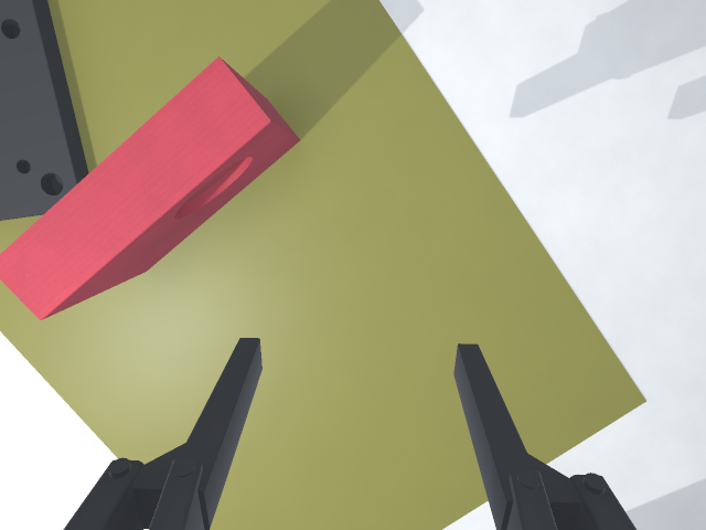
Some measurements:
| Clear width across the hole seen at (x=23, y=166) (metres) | 0.009 |
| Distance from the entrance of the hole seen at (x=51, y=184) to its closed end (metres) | 0.012 |
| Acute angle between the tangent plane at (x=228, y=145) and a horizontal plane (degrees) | 0 |
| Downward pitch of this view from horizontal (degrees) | 79 |
